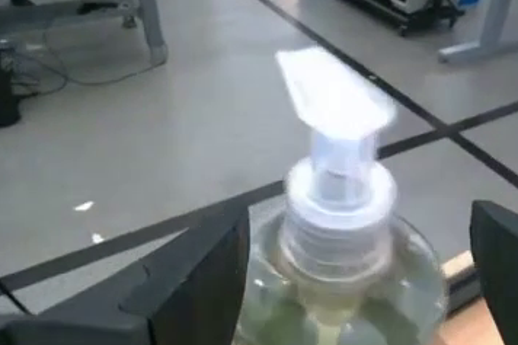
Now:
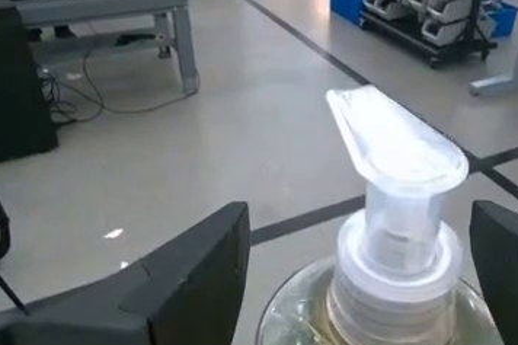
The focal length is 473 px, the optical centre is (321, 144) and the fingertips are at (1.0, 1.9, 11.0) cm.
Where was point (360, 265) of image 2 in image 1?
[306, 201]
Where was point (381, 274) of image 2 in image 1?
[325, 207]
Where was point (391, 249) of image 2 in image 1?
[332, 186]
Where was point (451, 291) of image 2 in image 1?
[387, 222]
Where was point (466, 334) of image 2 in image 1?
[401, 258]
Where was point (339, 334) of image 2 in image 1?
[293, 264]
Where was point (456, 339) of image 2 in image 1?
[392, 263]
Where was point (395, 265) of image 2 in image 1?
[336, 199]
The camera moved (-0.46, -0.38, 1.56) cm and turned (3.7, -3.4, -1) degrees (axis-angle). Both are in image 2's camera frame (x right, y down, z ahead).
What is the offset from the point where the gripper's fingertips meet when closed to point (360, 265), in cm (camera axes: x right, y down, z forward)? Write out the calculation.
Same point in image 1: (306, 201)
Lens distortion: small
Corrected for the turn = (306, 201) rotated by (-3.7, 3.4, 1) degrees = (333, 232)
Shift in y = 232 - 265 = -33 px
Pixels from centre = 232 - 144 = 88 px
Depth = (focal length * move down - pixels from centre * move ahead) / shift = (473 * (-0.38) - 88 * 1.56) / (-33) = (-179.74 - 137.28) / (-33) = -317.02 / (-33) = 9.6 cm
Right of the camera = (x - centre x) * depth / focal length = (360 - 321) * 9.6 / 473 = 0.8 cm
Down from the camera = (y - centre y) * depth / focal length = (265 - 144) * 9.6 / 473 = 2.5 cm
From the fingertips = (right, down, depth) - fingertips = (0.8, 2.5, 9.6) - (1.0, 1.9, 11.0) = (-0.2, 0.6, -1.4) cm
Is that point where the fingertips would close? yes
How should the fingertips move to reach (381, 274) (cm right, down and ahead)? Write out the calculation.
Same point in image 1: (325, 207)
Lens distortion: small
Corrected for the turn = (325, 207) rotated by (-3.7, 3.4, 1) degrees = (352, 239)
Shift in y = 239 - 274 = -35 px
Pixels from centre = 239 - 144 = 95 px
Depth = (focal length * move down - pixels from centre * move ahead) / shift = (473 * (-0.38) - 95 * 1.56) / (-35) = (-179.74 - 148.2) / (-35) = -327.94 / (-35) = 9.4 cm
Right of the camera = (x - centre x) * depth / focal length = (381 - 321) * 9.4 / 473 = 1.2 cm
Down from the camera = (y - centre y) * depth / focal length = (274 - 144) * 9.4 / 473 = 2.6 cm
From the fingertips = (right, down, depth) - fingertips = (1.2, 2.6, 9.4) - (1.0, 1.9, 11.0) = (0.2, 0.7, -1.6) cm
Is that point where the fingertips would close? yes
